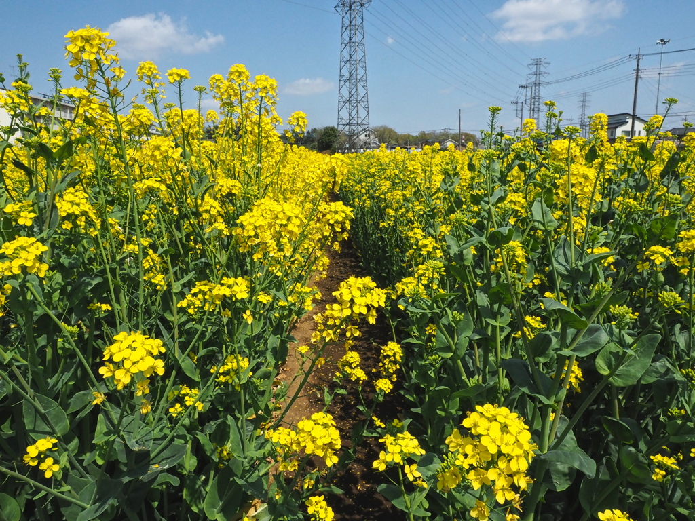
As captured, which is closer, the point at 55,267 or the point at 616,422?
the point at 616,422

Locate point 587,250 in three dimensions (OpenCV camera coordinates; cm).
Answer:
(163, -7, 275)

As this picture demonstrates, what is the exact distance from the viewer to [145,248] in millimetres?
2848

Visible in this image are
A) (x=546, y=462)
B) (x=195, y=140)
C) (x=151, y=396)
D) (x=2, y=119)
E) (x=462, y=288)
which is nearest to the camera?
(x=546, y=462)

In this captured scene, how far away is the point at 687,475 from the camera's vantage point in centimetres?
180

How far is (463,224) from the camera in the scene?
2871mm

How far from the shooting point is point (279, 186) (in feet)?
14.6

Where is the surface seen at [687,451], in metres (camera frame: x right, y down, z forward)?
(1.74, 0.98, 2.08)

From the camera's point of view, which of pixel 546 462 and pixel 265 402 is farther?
pixel 265 402

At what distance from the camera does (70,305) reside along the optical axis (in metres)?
2.14

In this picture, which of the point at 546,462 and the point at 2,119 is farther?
the point at 2,119

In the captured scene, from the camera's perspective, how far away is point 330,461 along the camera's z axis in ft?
5.49

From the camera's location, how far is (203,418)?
2.78 metres

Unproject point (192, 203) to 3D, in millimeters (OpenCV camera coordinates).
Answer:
(-1186, -439, 3092)

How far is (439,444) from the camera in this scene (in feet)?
8.57

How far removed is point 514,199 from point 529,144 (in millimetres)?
736

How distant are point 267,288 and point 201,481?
1.26 meters

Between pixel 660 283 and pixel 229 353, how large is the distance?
2.78m

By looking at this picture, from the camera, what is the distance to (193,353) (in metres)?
2.73

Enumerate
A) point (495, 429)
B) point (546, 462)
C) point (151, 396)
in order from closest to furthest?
point (495, 429)
point (546, 462)
point (151, 396)

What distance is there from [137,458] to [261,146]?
266cm

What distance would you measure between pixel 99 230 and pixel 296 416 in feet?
7.82

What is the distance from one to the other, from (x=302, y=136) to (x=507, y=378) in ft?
10.3
